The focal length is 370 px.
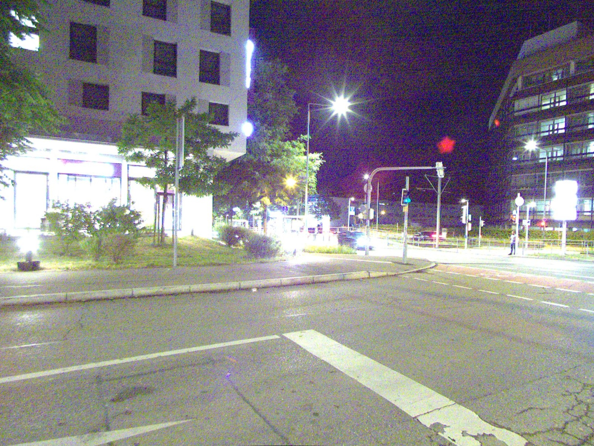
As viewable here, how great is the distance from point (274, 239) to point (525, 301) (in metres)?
7.80

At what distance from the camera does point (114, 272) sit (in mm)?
7852

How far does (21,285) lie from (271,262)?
6051 mm

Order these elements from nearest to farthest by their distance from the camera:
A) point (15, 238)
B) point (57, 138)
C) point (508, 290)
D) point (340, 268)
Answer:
point (508, 290), point (340, 268), point (15, 238), point (57, 138)

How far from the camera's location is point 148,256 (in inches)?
424

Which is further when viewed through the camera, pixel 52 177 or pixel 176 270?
pixel 52 177

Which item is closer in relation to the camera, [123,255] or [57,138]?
[123,255]

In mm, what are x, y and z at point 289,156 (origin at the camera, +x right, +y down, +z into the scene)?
(-591, -5031, 29005)

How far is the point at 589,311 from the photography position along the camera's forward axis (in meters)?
6.73

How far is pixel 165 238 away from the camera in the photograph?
50.4ft

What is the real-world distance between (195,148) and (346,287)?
8184 millimetres

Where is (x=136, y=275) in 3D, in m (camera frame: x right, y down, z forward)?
(-3.44, 1.08, 7.72)

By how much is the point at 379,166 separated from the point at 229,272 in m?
16.2

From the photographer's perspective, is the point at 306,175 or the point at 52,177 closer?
the point at 52,177

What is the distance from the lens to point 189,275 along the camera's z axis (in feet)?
26.5

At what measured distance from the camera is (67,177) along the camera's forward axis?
60.4 ft

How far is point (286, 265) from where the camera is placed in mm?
10314

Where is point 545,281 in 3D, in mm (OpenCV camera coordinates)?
(6922, 1571, 10364)

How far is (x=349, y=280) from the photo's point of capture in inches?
370

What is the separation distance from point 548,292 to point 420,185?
3048 centimetres

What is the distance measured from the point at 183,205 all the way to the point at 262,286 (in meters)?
14.0

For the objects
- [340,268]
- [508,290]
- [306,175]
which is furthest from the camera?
[306,175]

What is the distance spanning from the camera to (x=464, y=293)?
26.5 feet
